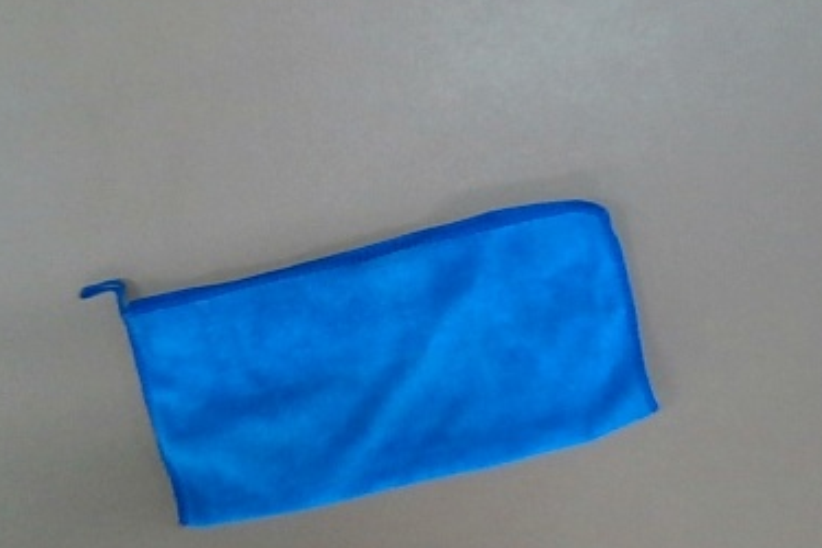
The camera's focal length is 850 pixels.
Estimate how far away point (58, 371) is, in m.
0.503
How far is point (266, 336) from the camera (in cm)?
50.3
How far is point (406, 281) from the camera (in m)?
0.498
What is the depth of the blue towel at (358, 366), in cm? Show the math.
Actual span ≈ 29.5 cm
Edge pixels: (149, 405), (634, 317)
Apparent span = √((634 - 149)² + (405 - 317)²) = 493 px
Distance from the camera = focal length × actual span / apparent span = 850 × 29.5 / 493 = 50.9 cm
